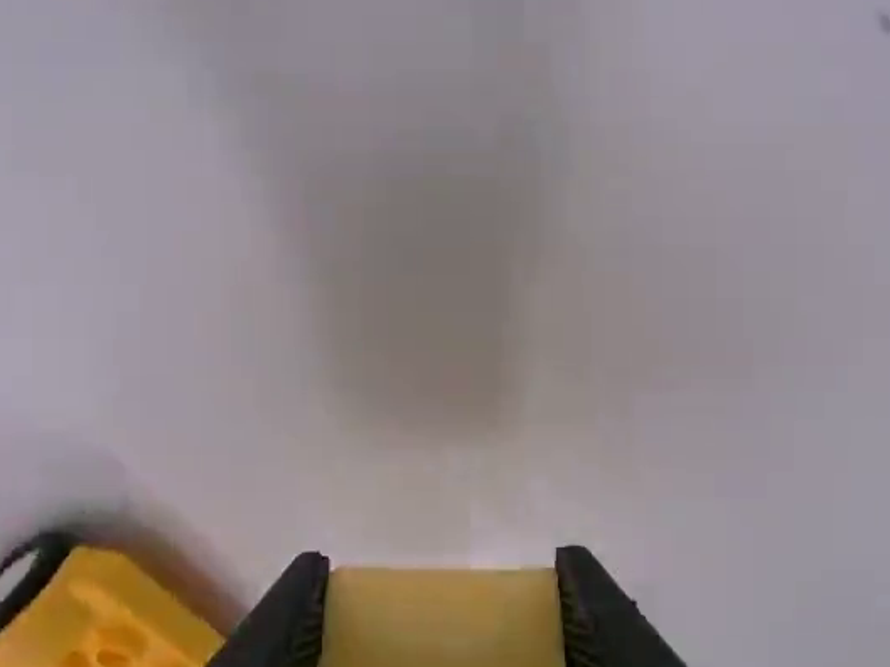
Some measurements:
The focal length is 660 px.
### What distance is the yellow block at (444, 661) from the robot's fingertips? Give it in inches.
0.5 inches

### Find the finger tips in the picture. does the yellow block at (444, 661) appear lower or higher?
lower

